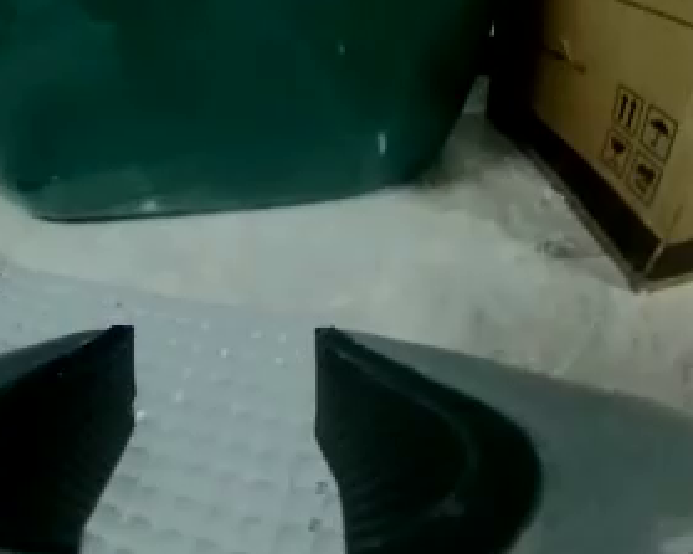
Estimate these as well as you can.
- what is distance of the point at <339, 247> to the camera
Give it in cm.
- Around 48.1cm
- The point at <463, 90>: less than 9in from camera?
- No
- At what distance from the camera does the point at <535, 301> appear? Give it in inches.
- Around 16.7in
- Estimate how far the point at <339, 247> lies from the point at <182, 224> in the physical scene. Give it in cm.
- Around 22.5cm
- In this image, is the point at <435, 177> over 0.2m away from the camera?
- Yes
